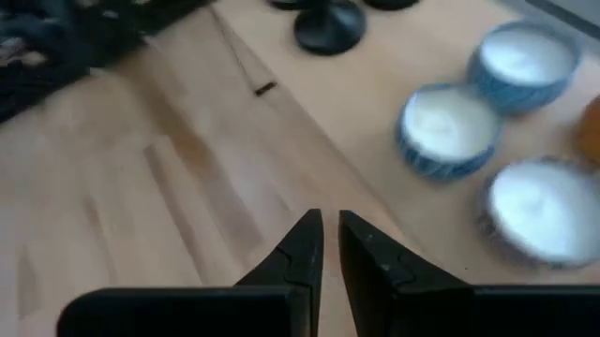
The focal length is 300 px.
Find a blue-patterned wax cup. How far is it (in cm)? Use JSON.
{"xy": [516, 98], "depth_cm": 19.3}
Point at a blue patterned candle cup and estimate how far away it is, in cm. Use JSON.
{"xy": [526, 59], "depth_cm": 20.2}
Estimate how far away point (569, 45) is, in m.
0.191
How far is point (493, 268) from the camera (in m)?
0.176
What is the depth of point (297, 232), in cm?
8.4
